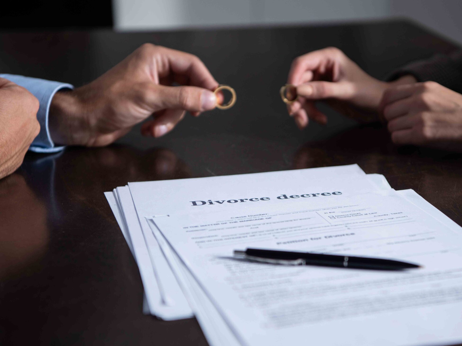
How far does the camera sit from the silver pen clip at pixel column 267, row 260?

Looks like 22.7 in.

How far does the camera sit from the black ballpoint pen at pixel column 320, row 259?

Looks like 22.6 in.

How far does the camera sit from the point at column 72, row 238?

Looks like 24.8 in.

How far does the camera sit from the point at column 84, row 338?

Looks like 20.5 in.

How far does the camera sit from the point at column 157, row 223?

Looks like 25.0 in.

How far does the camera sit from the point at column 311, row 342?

Looks like 19.9 in.

